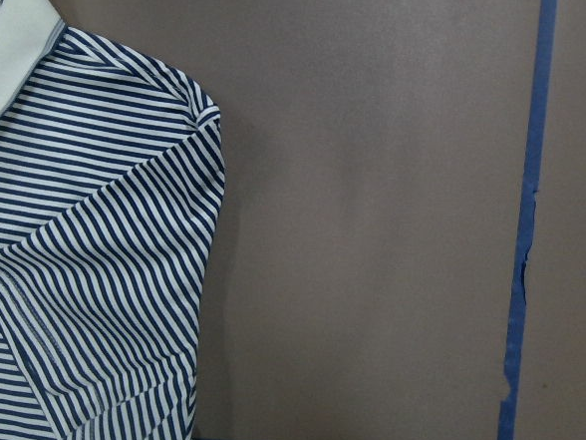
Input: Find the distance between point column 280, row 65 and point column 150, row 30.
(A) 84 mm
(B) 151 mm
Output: A
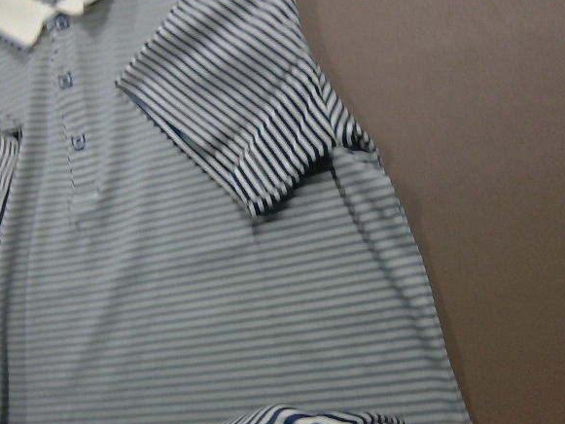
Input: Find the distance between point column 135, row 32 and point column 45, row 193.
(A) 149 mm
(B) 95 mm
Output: A
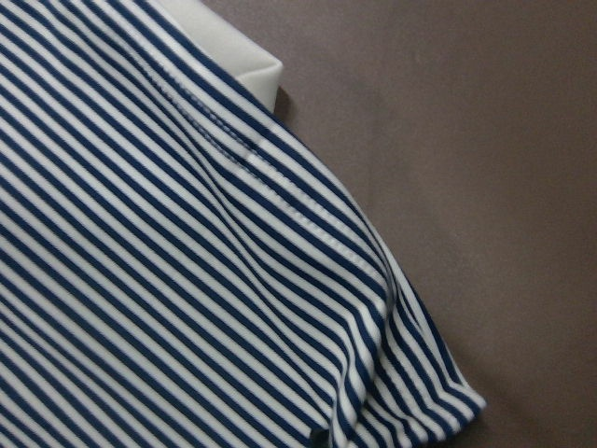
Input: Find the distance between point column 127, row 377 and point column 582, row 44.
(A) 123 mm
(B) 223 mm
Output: B
